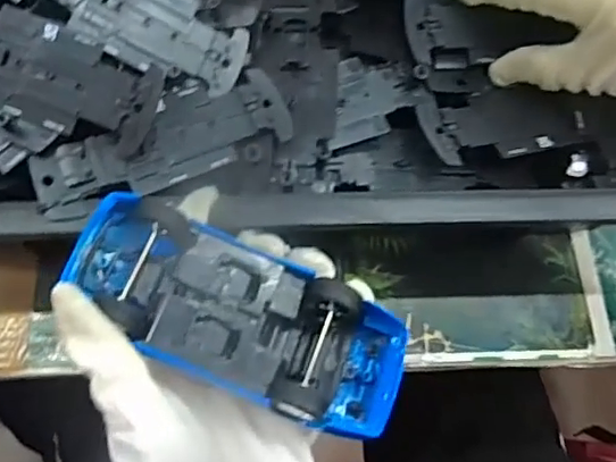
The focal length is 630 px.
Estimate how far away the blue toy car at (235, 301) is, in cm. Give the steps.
Endpoints: (74, 245), (398, 386)
Physical size ≈ 13.8 cm
Size in the image = sqrt((398 - 74)^2 + (386 - 245)^2) = 353 px
Depth = focal length * physical size / size in the image = 630 * 13.8 / 353 = 24.6 cm
